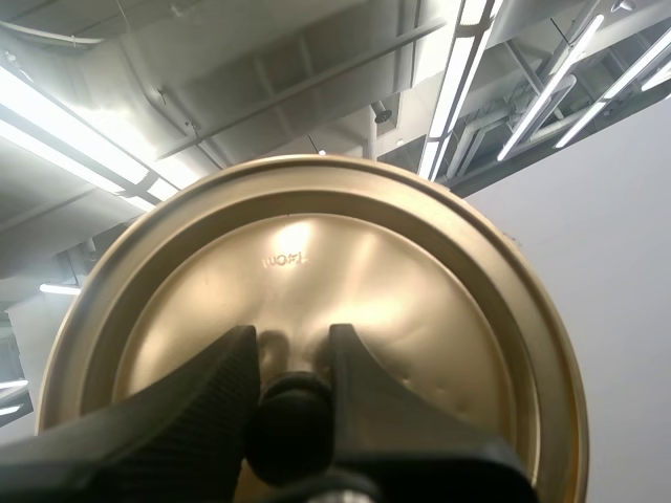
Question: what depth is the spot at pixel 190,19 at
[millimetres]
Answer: About 1510 millimetres

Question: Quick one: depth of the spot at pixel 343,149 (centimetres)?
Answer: About 325.5 centimetres

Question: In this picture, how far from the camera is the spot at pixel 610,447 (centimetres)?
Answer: About 41.2 centimetres

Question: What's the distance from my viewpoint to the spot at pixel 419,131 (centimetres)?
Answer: About 343.1 centimetres

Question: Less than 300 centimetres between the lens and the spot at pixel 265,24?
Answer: Yes

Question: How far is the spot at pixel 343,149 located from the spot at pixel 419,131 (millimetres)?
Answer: About 696 millimetres

